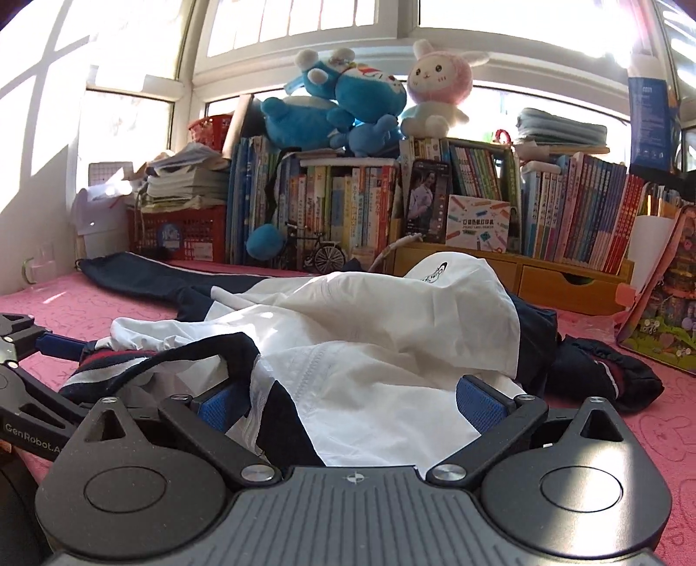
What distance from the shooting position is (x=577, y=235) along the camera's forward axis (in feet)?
1.729

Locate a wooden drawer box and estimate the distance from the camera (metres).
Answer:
[566, 279], 0.522 metres

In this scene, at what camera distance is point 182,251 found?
720mm

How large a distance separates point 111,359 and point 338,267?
54.1 centimetres

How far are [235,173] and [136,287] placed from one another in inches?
12.77

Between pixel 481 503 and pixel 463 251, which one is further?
pixel 463 251

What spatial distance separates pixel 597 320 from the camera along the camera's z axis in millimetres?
469

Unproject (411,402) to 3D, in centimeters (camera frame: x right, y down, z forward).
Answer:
(4.1, 7.5, 22.8)

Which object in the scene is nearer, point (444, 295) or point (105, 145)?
point (444, 295)

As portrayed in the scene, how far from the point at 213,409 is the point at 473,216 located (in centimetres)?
55.4

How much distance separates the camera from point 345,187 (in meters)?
0.653

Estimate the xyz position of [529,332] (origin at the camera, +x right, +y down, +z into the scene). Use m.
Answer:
(0.147, 0.028, 0.246)

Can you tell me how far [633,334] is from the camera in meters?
0.367

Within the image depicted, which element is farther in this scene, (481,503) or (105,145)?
(105,145)

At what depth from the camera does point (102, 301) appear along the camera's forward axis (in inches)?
16.62

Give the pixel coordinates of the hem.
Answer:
[131,362]

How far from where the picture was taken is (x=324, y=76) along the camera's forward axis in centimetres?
54.7

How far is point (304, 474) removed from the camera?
56 mm

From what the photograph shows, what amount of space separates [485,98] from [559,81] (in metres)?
0.212
